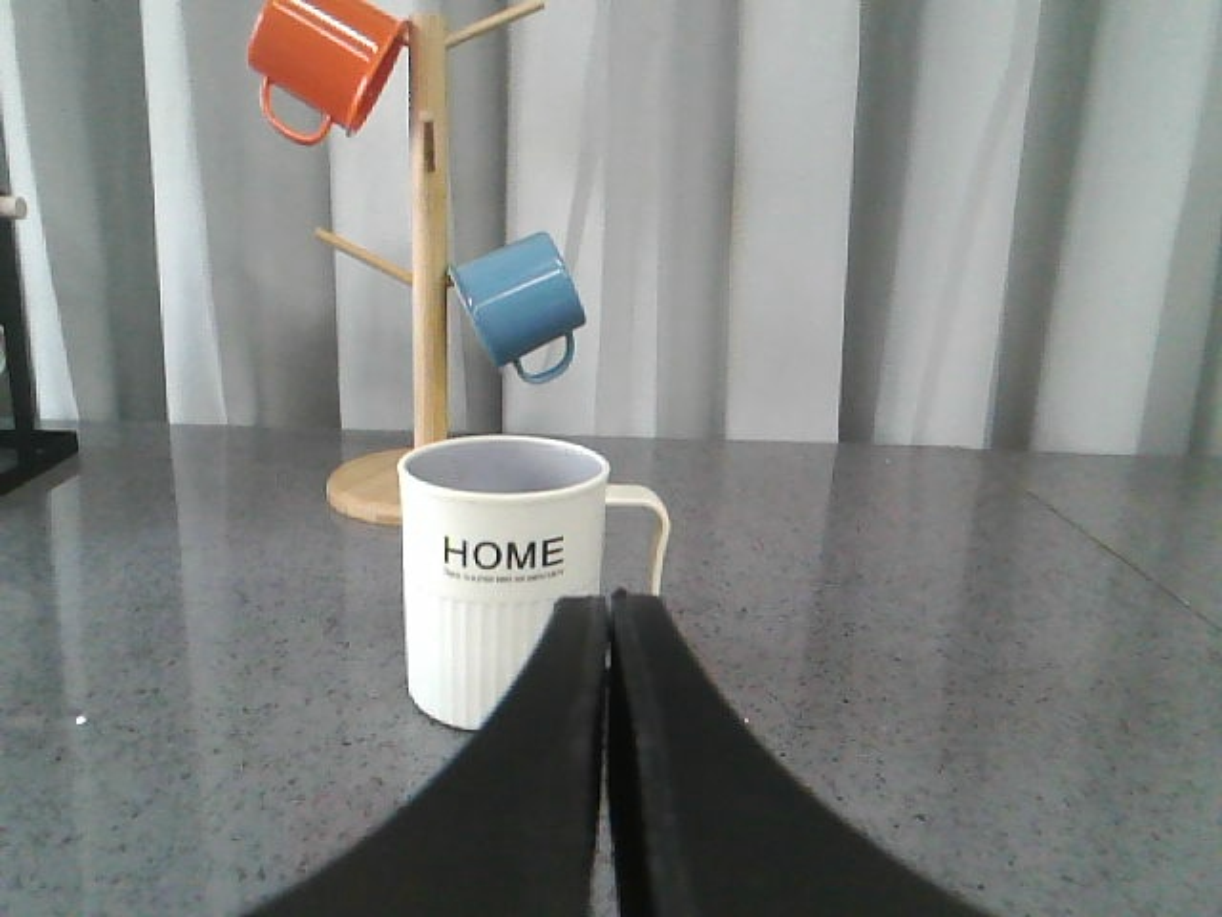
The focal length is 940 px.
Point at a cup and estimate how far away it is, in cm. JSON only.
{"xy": [516, 291], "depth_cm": 57.1}
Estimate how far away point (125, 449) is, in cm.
66.2
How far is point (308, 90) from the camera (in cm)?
55.6
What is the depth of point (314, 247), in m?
0.751
